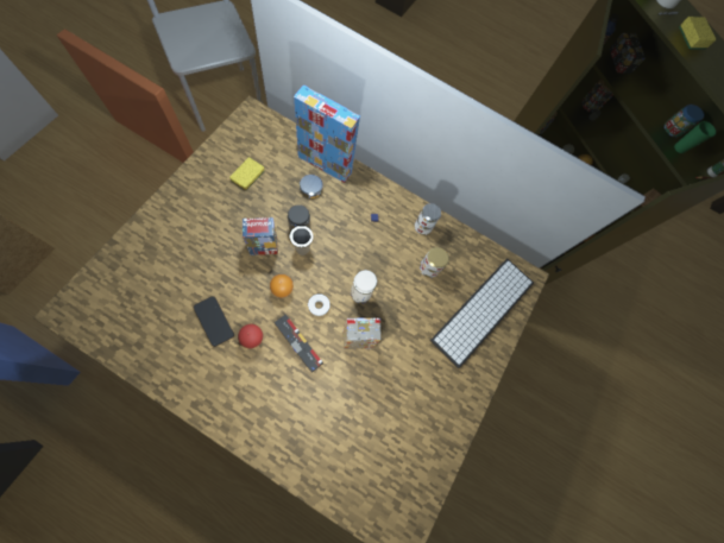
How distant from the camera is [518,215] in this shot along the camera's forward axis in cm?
143.8

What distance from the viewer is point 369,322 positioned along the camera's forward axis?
1127 millimetres

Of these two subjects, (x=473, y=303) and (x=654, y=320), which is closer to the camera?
(x=473, y=303)

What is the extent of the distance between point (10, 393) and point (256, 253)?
154.3 cm

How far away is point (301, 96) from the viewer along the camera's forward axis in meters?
1.202

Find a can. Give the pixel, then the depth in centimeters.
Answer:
(427,219), 132.8 centimeters

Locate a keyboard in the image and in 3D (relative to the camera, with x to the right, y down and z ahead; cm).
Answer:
(482, 313), at (41.5, 14.4, 134.8)

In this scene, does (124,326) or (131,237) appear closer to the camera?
(124,326)

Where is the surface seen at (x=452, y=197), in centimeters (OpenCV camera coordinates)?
(36.1, -29.4, 156.4)

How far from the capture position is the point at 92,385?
190.4cm

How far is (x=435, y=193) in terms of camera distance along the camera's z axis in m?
1.598

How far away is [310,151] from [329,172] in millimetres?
105

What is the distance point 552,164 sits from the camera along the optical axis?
46.31 inches

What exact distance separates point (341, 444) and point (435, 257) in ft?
2.154

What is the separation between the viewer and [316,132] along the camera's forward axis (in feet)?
4.245

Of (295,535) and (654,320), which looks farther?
(654,320)

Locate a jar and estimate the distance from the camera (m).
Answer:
(363,286), 1.187 m

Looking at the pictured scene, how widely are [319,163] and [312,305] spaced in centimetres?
53.6

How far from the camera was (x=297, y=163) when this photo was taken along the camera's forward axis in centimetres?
147.9

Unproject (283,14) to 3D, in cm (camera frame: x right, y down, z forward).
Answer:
(-25.2, -82.7, 127.3)
